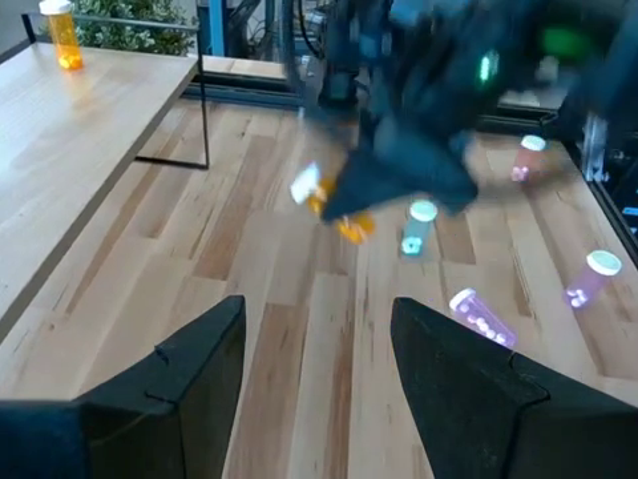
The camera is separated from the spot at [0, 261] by 23.9 cm.
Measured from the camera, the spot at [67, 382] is 34.0 cm away.
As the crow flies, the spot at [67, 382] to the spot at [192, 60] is 34.9 cm.
